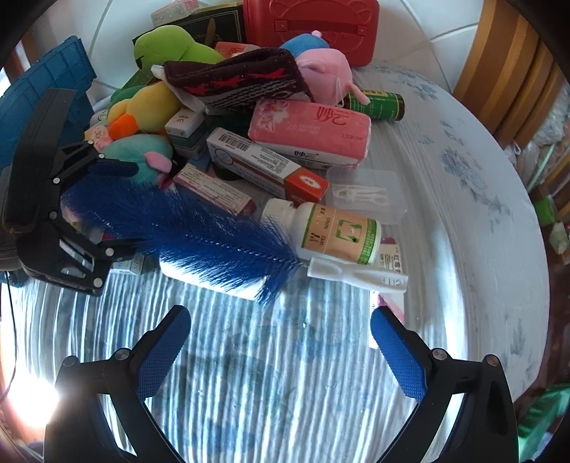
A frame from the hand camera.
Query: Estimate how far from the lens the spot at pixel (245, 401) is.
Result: 162 millimetres
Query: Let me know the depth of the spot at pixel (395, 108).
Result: 266 millimetres
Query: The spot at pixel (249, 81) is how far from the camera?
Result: 155 millimetres
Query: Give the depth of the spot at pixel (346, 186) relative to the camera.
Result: 232 millimetres
